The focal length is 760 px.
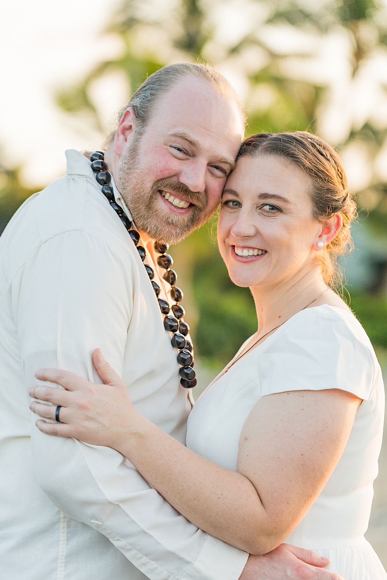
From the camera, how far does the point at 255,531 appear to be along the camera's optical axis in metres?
2.15

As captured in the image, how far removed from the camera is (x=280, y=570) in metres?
2.25

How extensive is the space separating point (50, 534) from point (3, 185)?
26155mm

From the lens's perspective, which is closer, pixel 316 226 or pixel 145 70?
pixel 316 226

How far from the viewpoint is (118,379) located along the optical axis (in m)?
2.16

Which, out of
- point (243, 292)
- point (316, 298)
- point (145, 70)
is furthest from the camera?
point (243, 292)

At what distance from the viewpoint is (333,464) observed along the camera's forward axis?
7.17 ft

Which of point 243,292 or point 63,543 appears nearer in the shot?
point 63,543

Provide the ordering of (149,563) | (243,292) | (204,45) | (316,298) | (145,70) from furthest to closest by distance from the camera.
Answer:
(243,292) → (204,45) → (145,70) → (316,298) → (149,563)

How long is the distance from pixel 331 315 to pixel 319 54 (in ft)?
65.5

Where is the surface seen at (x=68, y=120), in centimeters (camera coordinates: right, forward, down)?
(-241, 1448, -325)

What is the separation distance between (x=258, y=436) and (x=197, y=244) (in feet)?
43.5

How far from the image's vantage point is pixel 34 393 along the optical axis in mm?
2091

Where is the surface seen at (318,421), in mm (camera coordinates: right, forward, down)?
(355, 2160, 376)

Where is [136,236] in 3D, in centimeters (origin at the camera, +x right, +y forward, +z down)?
(-19, 253, -18)

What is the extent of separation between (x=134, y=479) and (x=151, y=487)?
0.06 m

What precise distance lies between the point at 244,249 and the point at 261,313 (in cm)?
27

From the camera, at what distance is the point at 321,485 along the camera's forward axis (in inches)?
86.0

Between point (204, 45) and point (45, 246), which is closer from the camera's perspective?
point (45, 246)

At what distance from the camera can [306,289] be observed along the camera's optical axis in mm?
2660

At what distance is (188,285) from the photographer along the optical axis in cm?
1656

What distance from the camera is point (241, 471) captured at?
2192mm

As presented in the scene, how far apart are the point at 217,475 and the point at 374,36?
22.4 meters
